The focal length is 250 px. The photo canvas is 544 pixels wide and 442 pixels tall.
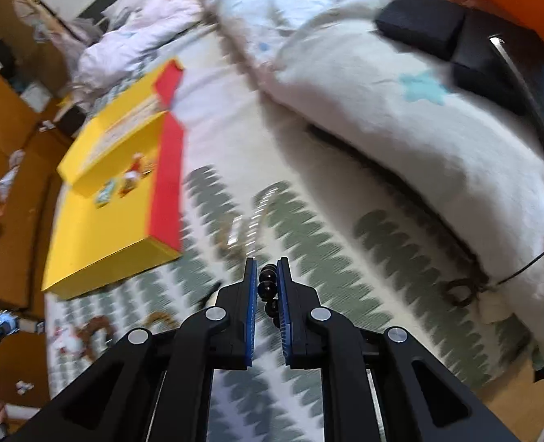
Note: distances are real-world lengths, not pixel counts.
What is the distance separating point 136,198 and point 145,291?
0.16m

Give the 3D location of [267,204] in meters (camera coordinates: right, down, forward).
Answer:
(-0.005, -0.018, 0.284)

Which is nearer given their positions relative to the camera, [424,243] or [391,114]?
[391,114]

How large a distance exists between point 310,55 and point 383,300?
272 millimetres

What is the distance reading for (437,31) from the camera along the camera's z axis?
135 mm

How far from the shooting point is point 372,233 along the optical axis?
23.5 centimetres

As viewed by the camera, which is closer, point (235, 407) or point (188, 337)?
point (188, 337)

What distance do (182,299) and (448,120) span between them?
306mm

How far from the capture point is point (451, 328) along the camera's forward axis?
166 millimetres

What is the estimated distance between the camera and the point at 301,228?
0.853ft

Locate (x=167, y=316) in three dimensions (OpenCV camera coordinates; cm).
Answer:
(-12.2, 11.4, 26.3)

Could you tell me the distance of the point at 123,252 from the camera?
0.25 metres

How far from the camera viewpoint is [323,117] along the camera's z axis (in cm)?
24.5

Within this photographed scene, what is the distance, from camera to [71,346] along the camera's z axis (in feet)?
0.91

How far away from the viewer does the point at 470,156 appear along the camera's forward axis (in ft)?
0.39

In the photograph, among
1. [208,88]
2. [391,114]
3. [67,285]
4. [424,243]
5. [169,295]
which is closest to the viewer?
[391,114]

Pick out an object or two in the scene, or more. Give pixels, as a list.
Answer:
- black bead bracelet (268,287)

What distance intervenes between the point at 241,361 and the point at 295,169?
256 millimetres
